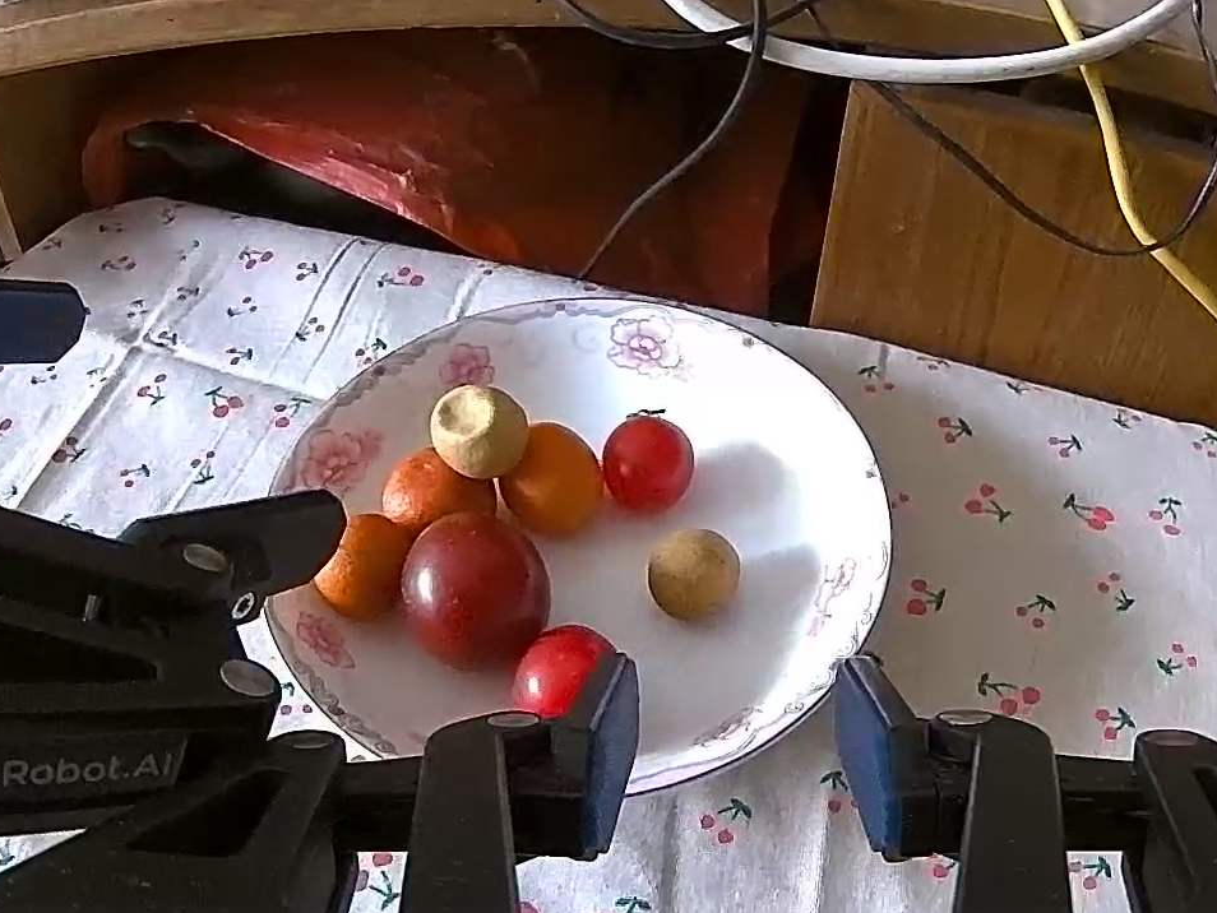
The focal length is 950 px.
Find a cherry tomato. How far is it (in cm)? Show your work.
Location: (649, 462)
Opposite edges: (648, 413), (648, 511)
Apparent size = 511 − 413 = 98 px
Actual size ≈ 3.0 cm
Distance = focal length × actual size / apparent size = 950 × 3.0 / 98 = 29.1 cm
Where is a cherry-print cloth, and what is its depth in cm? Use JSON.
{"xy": [1096, 571], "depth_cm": 29.0}
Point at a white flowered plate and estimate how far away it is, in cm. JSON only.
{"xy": [785, 467], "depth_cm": 29.8}
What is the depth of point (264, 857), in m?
0.06
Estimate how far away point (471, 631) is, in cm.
22.8
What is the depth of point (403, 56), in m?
0.40
